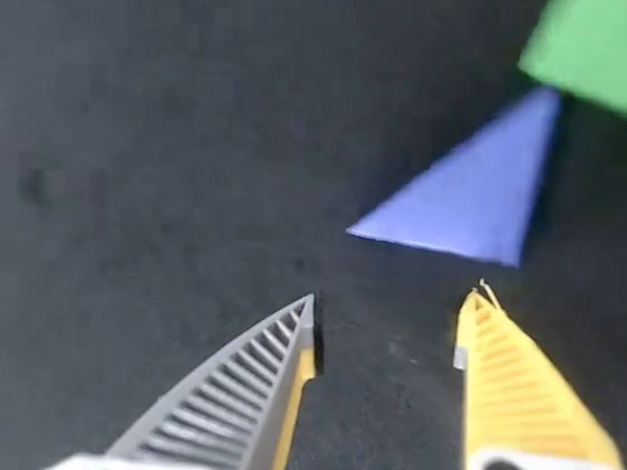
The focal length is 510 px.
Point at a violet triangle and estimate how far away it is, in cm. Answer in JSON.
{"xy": [470, 196], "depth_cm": 14.6}
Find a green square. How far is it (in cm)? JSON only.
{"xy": [621, 39], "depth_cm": 12.0}
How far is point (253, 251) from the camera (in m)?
0.18
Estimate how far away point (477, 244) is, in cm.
14.8
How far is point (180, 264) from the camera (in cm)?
18.8
